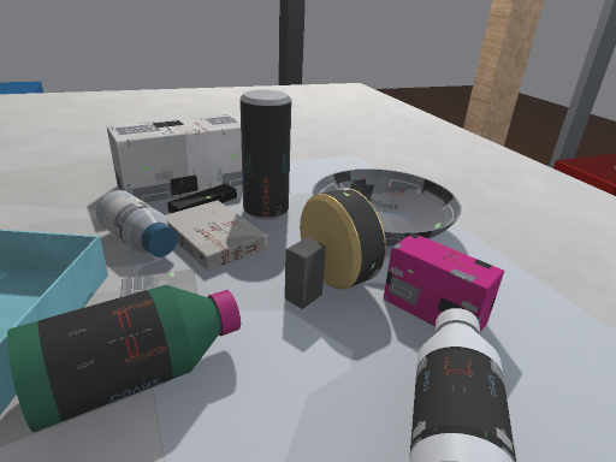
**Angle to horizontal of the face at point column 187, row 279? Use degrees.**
About 0 degrees.

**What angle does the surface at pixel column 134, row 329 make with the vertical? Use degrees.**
About 56 degrees.

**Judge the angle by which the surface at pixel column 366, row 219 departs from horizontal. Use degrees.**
About 42 degrees.

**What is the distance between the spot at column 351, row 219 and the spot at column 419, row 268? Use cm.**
About 6.5 centimeters.

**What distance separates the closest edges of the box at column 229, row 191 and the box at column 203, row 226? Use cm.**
About 1.3 centimeters.

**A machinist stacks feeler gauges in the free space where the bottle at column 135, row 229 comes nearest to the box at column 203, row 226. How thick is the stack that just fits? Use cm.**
About 0.6 centimeters.

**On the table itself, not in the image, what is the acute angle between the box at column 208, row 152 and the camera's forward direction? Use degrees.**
About 58 degrees.

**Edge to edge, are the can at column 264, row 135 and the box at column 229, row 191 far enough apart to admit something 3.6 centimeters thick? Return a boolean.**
False

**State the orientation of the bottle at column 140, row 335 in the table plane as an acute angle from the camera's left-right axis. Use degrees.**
About 32 degrees.

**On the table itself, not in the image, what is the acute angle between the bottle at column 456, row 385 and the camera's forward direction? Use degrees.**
About 14 degrees.

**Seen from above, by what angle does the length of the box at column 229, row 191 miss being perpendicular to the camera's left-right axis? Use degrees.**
About 41 degrees.

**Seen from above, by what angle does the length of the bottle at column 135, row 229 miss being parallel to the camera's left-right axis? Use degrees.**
About 42 degrees.

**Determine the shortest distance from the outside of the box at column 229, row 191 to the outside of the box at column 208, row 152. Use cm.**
About 1.3 centimeters.

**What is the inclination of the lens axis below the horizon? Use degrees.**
About 30 degrees.

